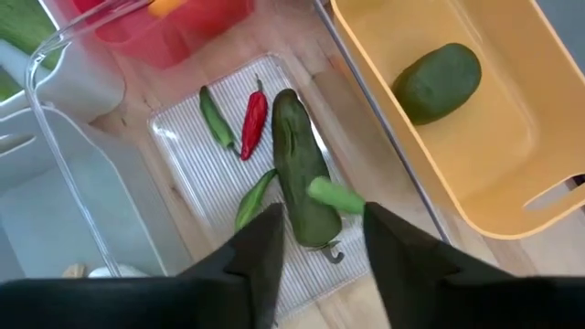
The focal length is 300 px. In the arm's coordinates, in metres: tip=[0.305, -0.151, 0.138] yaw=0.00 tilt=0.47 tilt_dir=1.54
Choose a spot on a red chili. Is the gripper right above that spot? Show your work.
Red chili: at (253, 121)
Where the gripper would land: (308, 208)
Offset right in the image ≈ -0.043 m
Offset up in the image ≈ 0.070 m
Image right, in the arm's axes = (cos(yaw), sin(yaw)) = (cos(0.00), sin(0.00)) = (1.000, 0.000)
Image up, in the arm's axes = (-sin(yaw), cos(yaw)) = (0.000, 1.000)
Move = offset right * image right + offset up * image up = -0.043 * (1.000, 0.000) + 0.070 * (0.000, 1.000) = (-0.043, 0.070) m
New position = tip + move = (0.305, -0.151) + (-0.043, 0.070) = (0.262, -0.081) m
Distance to move = sqrt((-0.043)^2 + 0.070^2) = 0.082 m
Lined up (within 0.02 m)? 0.082 >= 0.02, so no
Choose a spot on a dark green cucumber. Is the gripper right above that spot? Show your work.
Dark green cucumber: at (297, 169)
Where the gripper would land: (308, 208)
Offset right in the image ≈ -0.008 m
Offset up in the image ≈ 0.028 m
Image right, in the arm's axes = (cos(yaw), sin(yaw)) = (cos(0.00), sin(0.00)) = (1.000, 0.000)
Image up, in the arm's axes = (-sin(yaw), cos(yaw)) = (0.000, 1.000)
Move = offset right * image right + offset up * image up = -0.008 * (1.000, 0.000) + 0.028 * (0.000, 1.000) = (-0.008, 0.028) m
New position = tip + move = (0.305, -0.151) + (-0.008, 0.028) = (0.297, -0.123) m
Distance to move = sqrt((-0.008)^2 + 0.028^2) = 0.029 m
Lined up (within 0.02 m)? 0.029 >= 0.02, so no
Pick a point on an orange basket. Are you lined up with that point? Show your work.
Orange basket: at (512, 174)
Where the gripper would land: (308, 208)
Offset right in the image ≈ 0.167 m
Offset up in the image ≈ 0.026 m
Image right, in the arm's axes = (cos(yaw), sin(yaw)) = (cos(0.00), sin(0.00)) = (1.000, 0.000)
Image up, in the arm's axes = (-sin(yaw), cos(yaw)) = (0.000, 1.000)
Move = offset right * image right + offset up * image up = 0.167 * (1.000, 0.000) + 0.026 * (0.000, 1.000) = (0.167, 0.026) m
New position = tip + move = (0.305, -0.151) + (0.167, 0.026) = (0.472, -0.125) m
Distance to move = sqrt(0.167^2 + 0.026^2) = 0.169 m
Lined up (within 0.02 m)? 0.169 >= 0.02, so no
